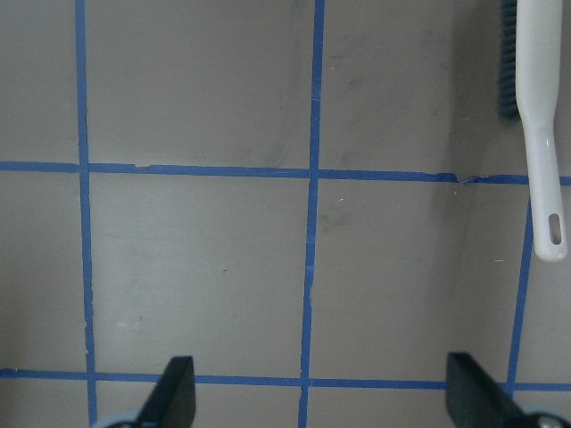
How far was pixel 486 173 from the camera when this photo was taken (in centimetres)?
44.1

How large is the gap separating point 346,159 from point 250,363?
25.5 centimetres

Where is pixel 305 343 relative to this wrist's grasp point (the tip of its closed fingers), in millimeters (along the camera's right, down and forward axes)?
(6, 91, 309)

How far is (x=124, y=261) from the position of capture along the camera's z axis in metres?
0.455

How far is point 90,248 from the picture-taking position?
45.3cm

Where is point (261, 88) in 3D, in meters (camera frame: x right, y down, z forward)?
(-0.030, -0.127, 0.428)

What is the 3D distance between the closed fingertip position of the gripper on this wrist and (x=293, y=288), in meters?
0.301

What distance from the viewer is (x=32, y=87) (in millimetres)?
425

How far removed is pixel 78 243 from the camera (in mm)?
452

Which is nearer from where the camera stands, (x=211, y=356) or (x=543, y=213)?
(x=543, y=213)

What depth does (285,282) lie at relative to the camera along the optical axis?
0.458 m

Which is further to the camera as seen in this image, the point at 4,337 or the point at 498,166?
the point at 4,337

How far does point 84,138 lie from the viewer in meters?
0.434

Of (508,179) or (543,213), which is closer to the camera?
(543,213)

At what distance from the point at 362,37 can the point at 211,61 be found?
157 millimetres

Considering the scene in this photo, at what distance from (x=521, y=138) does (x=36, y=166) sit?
51.6 cm

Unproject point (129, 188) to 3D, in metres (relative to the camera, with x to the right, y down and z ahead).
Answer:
(-0.173, -0.024, 0.443)

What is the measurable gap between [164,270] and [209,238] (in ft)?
0.204

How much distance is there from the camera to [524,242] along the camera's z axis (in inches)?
17.78

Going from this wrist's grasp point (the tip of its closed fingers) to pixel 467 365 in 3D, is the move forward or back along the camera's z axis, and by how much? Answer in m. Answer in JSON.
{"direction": "back", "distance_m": 0.026}

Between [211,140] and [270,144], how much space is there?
0.063 m

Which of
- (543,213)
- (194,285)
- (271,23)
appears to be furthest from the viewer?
(194,285)

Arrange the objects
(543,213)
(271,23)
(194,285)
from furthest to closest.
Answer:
(194,285) > (271,23) > (543,213)

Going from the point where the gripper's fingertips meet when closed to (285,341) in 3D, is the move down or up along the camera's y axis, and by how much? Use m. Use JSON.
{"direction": "down", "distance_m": 0.087}

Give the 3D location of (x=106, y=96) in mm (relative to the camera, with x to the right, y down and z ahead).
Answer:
(-191, -119, 428)

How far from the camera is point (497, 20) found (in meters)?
0.418

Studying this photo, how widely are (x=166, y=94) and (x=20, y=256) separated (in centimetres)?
24.3
